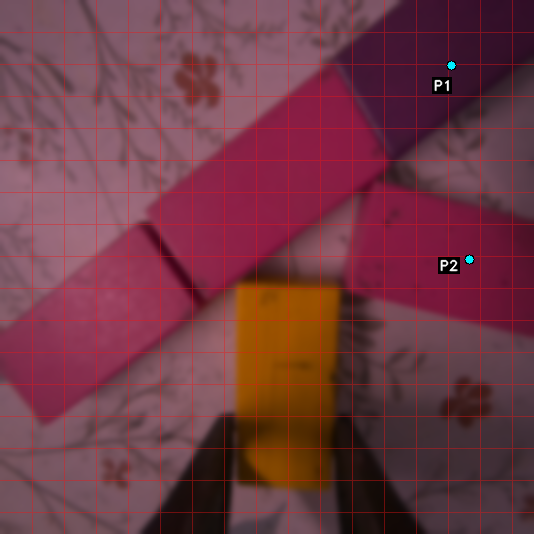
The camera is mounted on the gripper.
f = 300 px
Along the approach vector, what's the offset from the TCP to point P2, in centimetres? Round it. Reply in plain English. Looks like 1cm.
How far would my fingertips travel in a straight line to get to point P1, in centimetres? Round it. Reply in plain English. Distance is 11cm.
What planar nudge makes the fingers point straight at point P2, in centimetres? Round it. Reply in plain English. Shift it 5cm right and 5cm up.
